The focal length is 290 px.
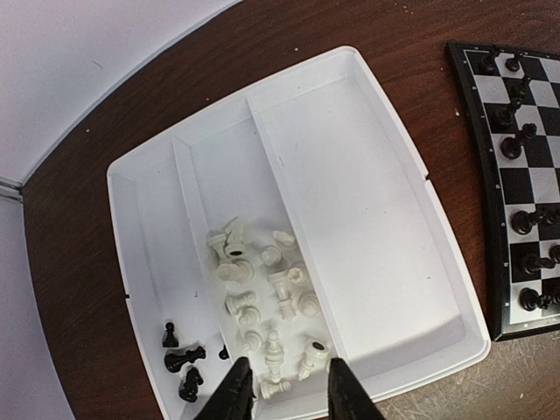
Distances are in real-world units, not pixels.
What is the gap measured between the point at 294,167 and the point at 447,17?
259 millimetres

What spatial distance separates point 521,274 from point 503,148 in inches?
4.13

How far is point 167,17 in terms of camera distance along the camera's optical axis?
0.32 m

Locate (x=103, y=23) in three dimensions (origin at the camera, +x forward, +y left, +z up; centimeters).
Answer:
(27.7, 24.3, 25.7)

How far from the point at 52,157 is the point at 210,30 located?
0.32m

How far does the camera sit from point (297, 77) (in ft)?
0.80

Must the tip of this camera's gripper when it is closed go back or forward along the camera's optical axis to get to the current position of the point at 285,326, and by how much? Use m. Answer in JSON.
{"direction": "forward", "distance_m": 0.138}

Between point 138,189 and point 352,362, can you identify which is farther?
point 138,189

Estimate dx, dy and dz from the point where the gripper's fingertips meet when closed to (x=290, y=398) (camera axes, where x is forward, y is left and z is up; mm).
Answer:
(119, -1, -95)

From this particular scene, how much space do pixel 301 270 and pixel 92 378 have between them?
306 millimetres

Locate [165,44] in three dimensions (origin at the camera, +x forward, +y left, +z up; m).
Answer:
(0.346, 0.174, 0.249)

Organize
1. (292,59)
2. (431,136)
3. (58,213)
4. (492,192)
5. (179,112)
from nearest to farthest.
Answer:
(492,192)
(431,136)
(292,59)
(179,112)
(58,213)

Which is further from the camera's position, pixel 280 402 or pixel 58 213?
pixel 58 213

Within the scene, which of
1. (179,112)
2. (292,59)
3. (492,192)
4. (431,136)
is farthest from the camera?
(179,112)

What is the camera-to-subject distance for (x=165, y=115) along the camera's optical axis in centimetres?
30.9

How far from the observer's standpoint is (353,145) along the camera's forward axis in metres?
0.25

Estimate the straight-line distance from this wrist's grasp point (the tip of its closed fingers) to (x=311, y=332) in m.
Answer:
0.14

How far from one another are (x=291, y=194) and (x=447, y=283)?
5.92 inches

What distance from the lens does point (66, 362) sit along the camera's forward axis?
11.39 inches

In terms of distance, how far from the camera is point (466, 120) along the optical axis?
0.23 m

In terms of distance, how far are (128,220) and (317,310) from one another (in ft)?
0.66

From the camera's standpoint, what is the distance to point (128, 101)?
0.33 meters

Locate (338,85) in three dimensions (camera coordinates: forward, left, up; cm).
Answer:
(26.0, -4.8, 12.8)

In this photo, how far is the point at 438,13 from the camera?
25.4cm

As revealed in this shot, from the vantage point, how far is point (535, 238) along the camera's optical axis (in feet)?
0.60

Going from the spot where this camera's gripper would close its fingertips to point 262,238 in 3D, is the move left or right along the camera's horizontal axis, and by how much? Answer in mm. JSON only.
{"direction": "left", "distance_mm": 23}
